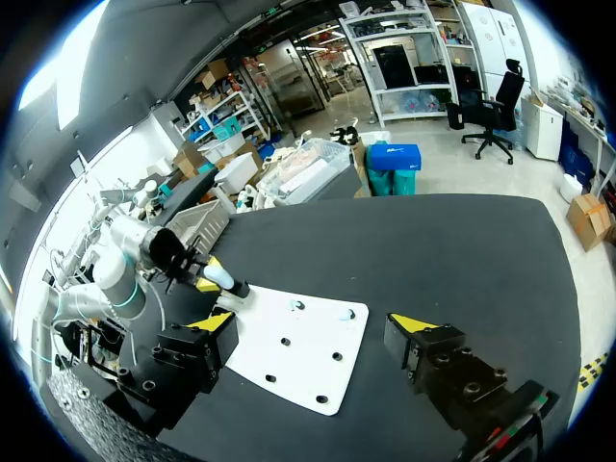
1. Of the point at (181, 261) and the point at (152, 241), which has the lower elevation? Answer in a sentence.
It's the point at (181, 261).
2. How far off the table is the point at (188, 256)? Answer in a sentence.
It's 11.4 cm up.
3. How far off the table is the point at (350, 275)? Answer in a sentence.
It's 0.0 cm up.
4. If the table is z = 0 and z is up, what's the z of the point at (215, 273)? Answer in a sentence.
It's 9.3 cm up.
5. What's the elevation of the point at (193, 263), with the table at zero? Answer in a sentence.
Its height is 9.9 cm.
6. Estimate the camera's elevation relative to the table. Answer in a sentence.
It's 26.7 cm up.
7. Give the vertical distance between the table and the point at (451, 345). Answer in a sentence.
It's 18.4 cm up.
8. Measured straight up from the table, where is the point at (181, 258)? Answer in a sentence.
It's 12.0 cm up.
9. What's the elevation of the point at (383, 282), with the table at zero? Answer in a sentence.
It's 0.0 cm up.
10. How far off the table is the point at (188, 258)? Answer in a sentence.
It's 11.1 cm up.
